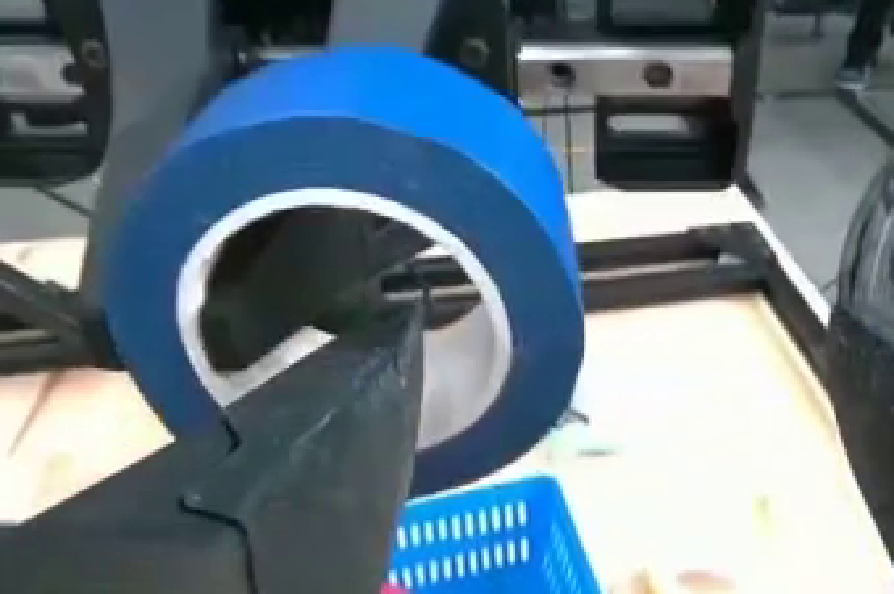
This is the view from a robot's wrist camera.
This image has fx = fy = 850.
How much space is there between your fingertips and the blue bin at (493, 561)?
A: 15.5 in B: 25.6 in
A: 15.5 in
